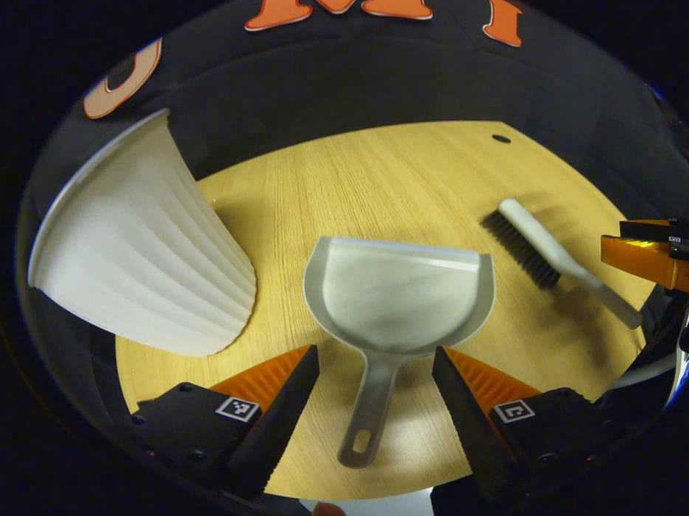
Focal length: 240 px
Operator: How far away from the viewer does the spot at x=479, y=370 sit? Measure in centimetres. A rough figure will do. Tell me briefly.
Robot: The distance from the camera to the spot at x=479, y=370 is 9 cm.
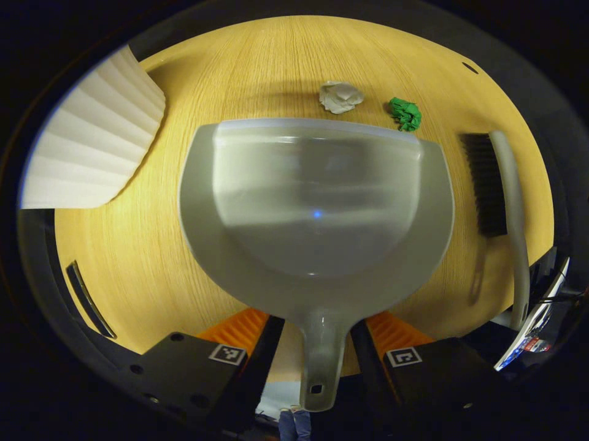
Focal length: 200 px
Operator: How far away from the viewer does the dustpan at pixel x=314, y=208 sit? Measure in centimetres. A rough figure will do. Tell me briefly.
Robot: The distance from the camera to the dustpan at pixel x=314, y=208 is 14 cm.
